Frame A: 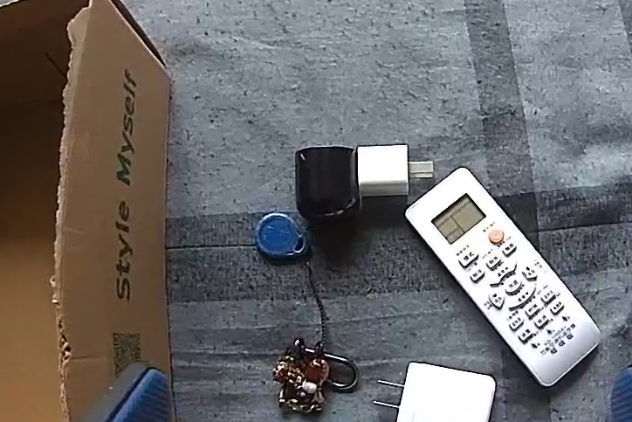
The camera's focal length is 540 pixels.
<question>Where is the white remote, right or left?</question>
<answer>Right.</answer>
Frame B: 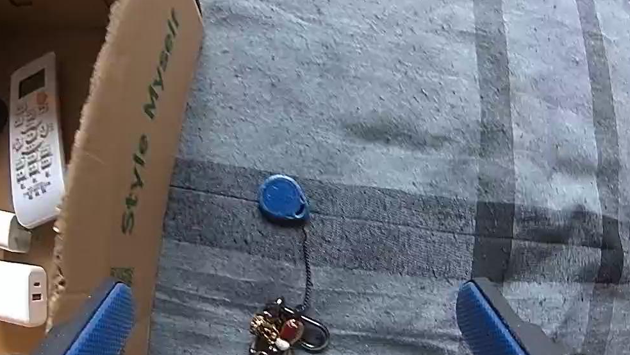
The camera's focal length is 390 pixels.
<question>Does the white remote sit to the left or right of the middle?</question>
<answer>Left.</answer>
